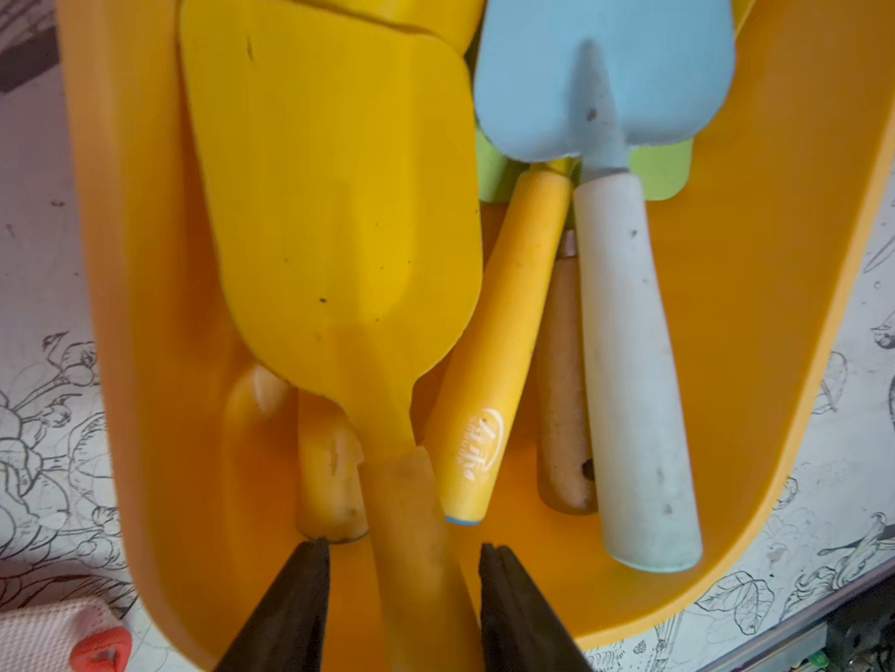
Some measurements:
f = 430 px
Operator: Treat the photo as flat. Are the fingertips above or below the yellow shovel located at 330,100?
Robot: Below
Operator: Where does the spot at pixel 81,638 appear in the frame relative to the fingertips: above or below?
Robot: Below
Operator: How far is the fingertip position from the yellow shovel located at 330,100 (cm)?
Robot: About 10.0 centimetres
